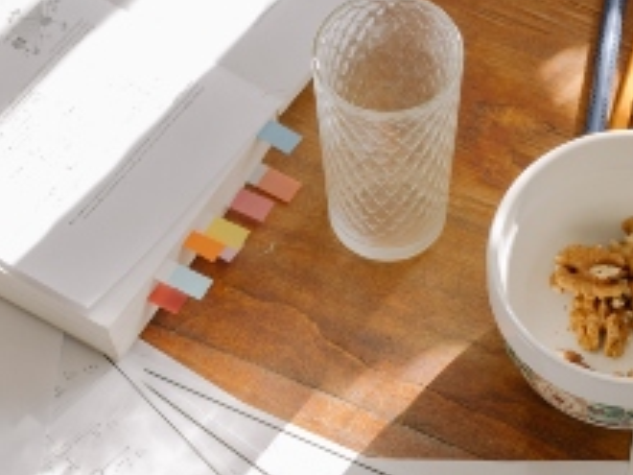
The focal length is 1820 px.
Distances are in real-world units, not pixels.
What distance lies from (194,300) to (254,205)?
7 cm

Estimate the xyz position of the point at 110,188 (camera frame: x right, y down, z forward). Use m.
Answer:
(-0.11, -0.03, 1.01)

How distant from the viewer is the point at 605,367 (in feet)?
3.11

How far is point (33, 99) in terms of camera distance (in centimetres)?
104

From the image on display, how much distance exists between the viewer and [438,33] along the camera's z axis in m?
1.01

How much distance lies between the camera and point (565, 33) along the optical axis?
1100mm

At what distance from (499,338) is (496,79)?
176mm

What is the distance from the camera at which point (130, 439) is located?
96cm

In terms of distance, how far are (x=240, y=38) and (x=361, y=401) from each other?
245mm

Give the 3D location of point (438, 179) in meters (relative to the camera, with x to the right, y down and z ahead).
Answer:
(0.07, -0.03, 1.00)

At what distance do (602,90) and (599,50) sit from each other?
0.03 metres

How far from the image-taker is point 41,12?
3.53 ft

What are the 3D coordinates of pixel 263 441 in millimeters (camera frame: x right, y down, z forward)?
(-28, 107, 958)

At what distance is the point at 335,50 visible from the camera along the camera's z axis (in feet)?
3.37

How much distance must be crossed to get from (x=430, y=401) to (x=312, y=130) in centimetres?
19

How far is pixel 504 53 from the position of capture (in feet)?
3.59

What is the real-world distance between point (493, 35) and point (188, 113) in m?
0.20

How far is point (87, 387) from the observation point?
98 centimetres
